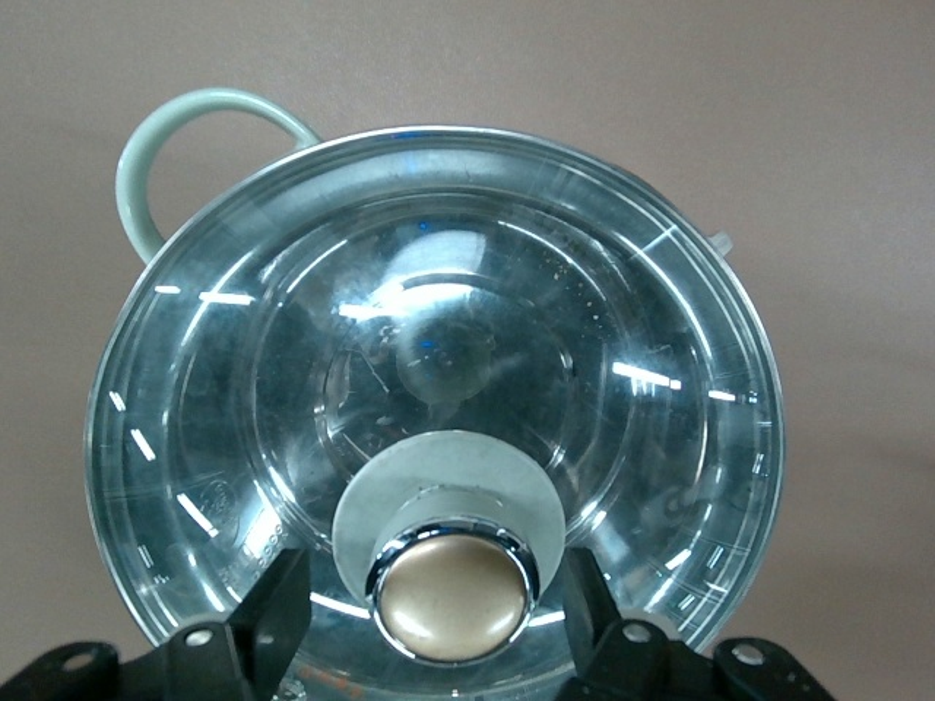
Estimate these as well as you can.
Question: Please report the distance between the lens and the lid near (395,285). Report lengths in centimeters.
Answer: about 23.1 centimeters

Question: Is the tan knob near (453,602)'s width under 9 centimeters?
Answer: yes

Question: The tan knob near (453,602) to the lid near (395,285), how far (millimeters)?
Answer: about 129 millimeters

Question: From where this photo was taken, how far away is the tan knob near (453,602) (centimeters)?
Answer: about 14.4 centimeters

